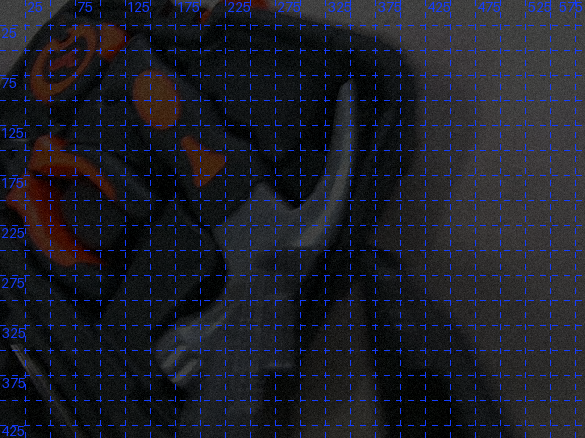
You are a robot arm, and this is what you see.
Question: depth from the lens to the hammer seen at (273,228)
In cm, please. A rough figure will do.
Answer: 11

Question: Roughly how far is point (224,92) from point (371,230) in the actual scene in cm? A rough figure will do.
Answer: 7

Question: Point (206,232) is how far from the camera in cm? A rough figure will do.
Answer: 12

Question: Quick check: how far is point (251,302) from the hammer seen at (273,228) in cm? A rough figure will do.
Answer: 4

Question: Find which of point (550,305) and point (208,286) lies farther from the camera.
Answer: point (208,286)

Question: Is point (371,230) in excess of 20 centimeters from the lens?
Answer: no

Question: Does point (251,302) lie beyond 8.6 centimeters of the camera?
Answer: no

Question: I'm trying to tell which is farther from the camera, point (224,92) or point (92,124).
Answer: point (92,124)

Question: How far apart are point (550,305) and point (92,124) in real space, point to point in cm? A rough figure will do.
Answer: 18

